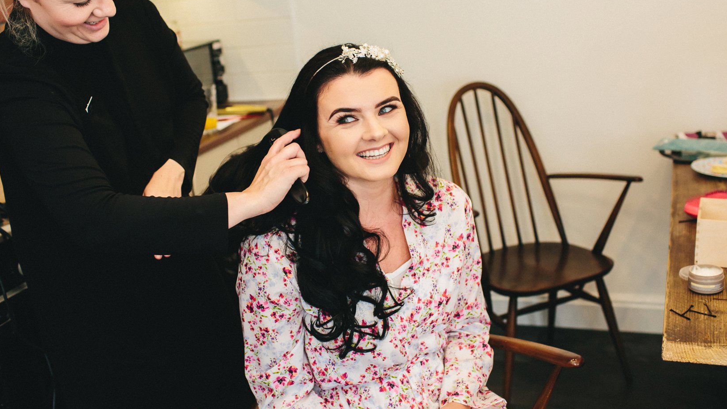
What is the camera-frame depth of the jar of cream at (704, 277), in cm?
147.9
